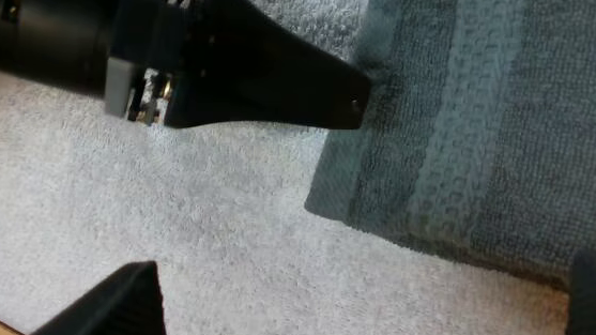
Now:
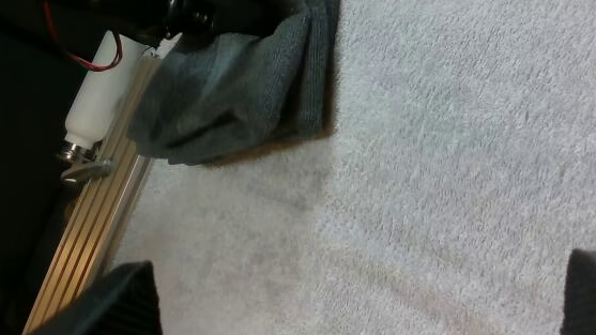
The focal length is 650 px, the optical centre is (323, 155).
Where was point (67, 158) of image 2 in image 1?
out of view
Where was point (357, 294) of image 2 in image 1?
[107, 126]
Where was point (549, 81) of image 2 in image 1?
out of view
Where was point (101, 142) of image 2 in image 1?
out of view
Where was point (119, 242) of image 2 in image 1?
out of view
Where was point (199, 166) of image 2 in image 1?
out of view
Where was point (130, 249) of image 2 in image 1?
out of view
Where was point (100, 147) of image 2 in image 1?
out of view
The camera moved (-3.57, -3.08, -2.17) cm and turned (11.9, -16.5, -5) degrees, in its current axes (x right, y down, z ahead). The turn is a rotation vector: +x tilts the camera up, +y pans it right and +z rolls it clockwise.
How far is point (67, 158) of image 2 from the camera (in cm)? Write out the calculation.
In image 1: out of view, so can't triangulate
Depth by eye ≈ 69.1 cm
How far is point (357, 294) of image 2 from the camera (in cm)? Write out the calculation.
In image 1: (107, 126)
Lens distortion: small
Without the rotation = (107, 126) rotated by (-11.9, 16.5, 5) degrees = (298, 251)
Shift in x = 298 − 357 = -59 px
Pixels from centre = 298 − 323 = -25 px
Depth = (focal length × move right − pixels from centre × move ahead) ÷ shift = (650 × (-3.57) − (-25) × (-2.17)) ÷ (-59) = (-2320.5 − 54.25) ÷ (-59) = -2374.75 ÷ (-59) = 40.2 cm
